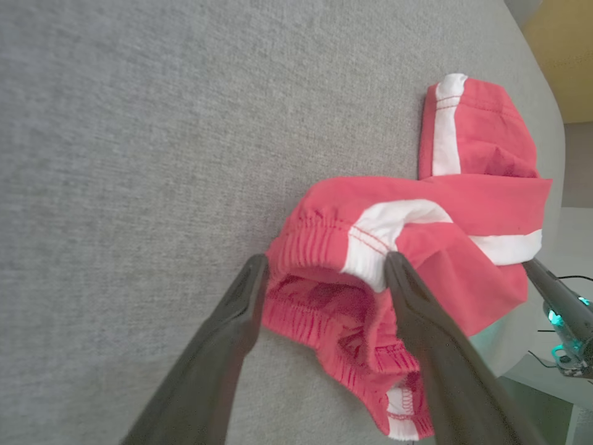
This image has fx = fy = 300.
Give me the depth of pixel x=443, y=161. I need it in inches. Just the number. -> 7.1
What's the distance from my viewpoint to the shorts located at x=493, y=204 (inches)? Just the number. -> 7.4
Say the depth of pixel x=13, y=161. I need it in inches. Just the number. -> 3.4
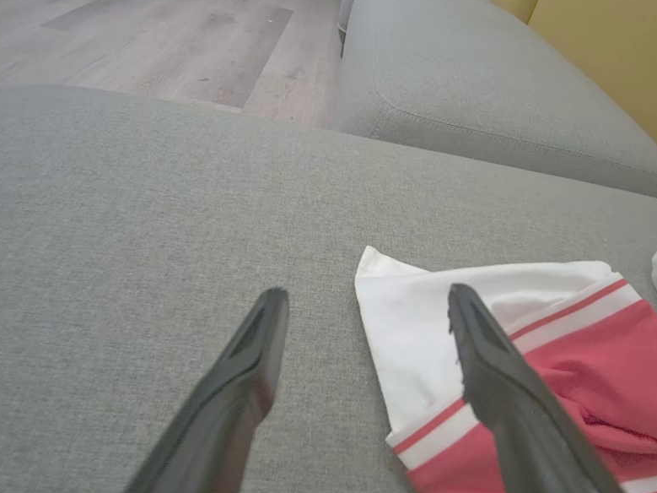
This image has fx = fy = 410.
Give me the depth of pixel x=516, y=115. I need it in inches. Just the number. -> 24.2
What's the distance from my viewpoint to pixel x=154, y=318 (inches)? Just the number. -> 8.2
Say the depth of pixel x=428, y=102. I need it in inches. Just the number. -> 23.7
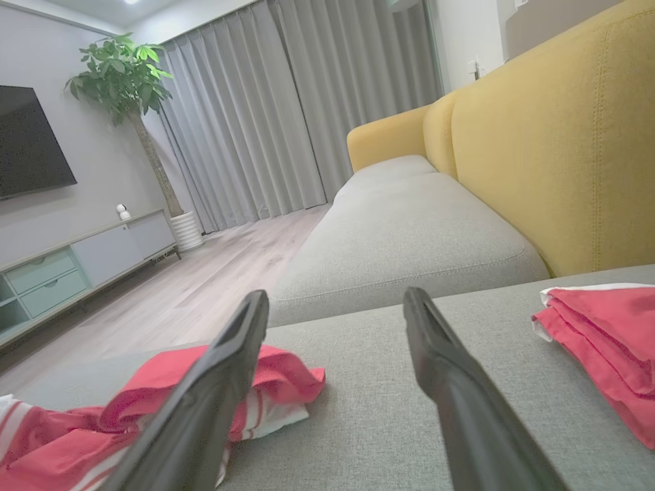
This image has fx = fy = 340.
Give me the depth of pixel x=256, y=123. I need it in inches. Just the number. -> 149.9
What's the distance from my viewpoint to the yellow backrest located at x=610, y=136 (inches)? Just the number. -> 17.6
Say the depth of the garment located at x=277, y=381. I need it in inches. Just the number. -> 9.9
